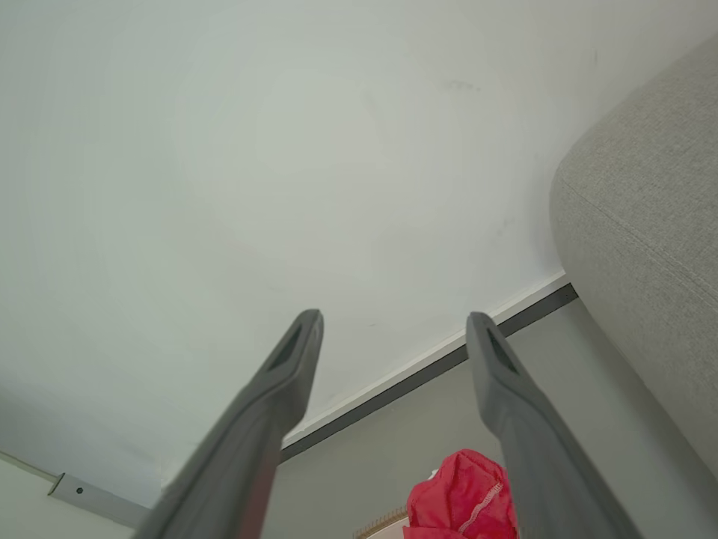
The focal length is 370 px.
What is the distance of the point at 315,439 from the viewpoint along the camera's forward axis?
34.16 inches

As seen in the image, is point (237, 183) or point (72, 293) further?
point (72, 293)

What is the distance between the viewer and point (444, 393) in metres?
0.71

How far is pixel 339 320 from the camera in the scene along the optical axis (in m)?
0.69

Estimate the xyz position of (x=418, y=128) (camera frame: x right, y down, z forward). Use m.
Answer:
(0.082, -0.195, 0.516)

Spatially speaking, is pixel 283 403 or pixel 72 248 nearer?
pixel 283 403

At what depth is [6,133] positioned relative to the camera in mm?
547

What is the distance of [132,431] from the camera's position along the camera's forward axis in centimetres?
87.5

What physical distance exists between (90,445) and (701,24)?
1.42 m

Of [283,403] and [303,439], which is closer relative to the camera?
[283,403]

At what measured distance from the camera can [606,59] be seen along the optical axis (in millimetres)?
457

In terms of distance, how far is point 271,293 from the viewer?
665mm

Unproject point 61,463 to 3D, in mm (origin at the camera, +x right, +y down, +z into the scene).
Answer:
(-759, 492, 936)

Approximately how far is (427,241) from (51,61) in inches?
21.84

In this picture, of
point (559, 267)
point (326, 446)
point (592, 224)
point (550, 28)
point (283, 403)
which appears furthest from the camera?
point (326, 446)

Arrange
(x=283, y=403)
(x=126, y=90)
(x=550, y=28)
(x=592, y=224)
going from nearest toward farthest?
1. (x=283, y=403)
2. (x=592, y=224)
3. (x=550, y=28)
4. (x=126, y=90)

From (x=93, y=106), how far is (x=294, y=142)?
26.6cm

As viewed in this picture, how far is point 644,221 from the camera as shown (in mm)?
253

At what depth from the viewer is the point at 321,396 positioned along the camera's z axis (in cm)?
79.9

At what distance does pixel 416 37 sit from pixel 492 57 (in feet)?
0.33

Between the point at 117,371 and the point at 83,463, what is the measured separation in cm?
40.7

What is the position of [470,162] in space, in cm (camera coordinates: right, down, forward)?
(16.2, -15.7, 53.6)

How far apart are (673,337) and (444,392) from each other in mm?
537
